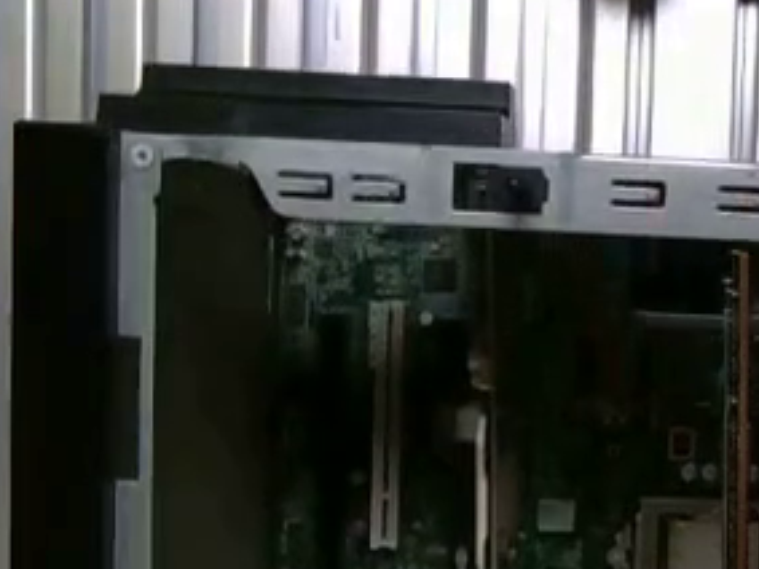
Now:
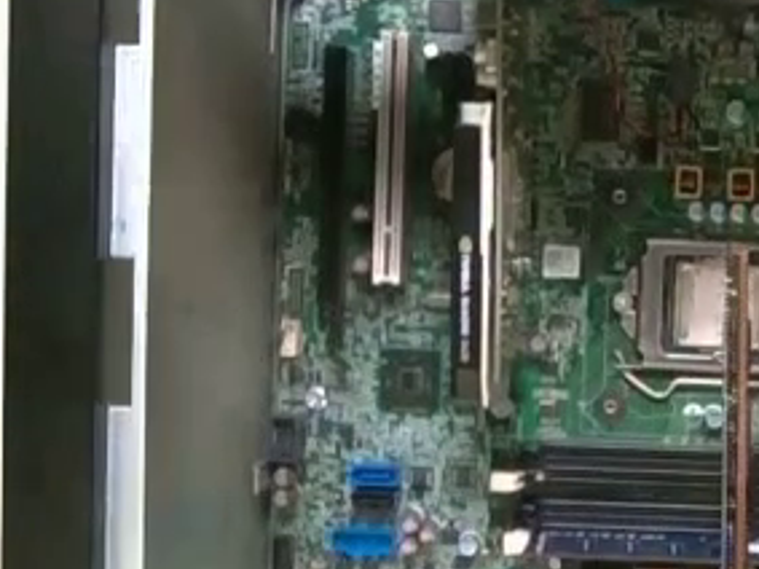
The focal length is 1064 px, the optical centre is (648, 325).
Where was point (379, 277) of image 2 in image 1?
[376, 542]
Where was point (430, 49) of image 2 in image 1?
[425, 317]
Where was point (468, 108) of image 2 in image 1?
[463, 416]
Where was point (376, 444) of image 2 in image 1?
out of view
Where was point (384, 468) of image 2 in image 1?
out of view
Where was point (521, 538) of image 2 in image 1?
out of view
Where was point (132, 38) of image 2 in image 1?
[131, 470]
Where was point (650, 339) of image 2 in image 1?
out of view
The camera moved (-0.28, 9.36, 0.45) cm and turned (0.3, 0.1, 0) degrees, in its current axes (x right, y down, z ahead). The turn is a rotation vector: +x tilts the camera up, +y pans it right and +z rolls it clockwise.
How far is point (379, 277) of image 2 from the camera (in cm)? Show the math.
In image 1: (376, 542)
Lens distortion: small
Corrected for the turn = (376, 542) rotated by (-0.3, -0.1, 0) degrees = (374, 548)
Shift in y = 548 - 277 = 271 px
Pixels from centre = 548 - 325 = 223 px
Depth = (focal length * move down - pixels from centre * move ahead) / shift = (1064 * 9.36 - 223 * 0.45) / 271 = (9959.04 - 100.35) / 271 = 9858.69 / 271 = 36.4 cm
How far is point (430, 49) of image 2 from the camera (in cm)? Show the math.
In image 1: (425, 317)
Lens distortion: small
Corrected for the turn = (425, 317) rotated by (-0.3, -0.1, 0) degrees = (423, 323)
Shift in y = 323 - 49 = 274 px
Pixels from centre = 323 - 325 = -2 px
Depth = (focal length * move down - pixels from centre * move ahead) / shift = (1064 * 9.36 - (-2) * 0.45) / 274 = (9959.04 - (-0.9)) / 274 = 9959.94 / 274 = 36.4 cm
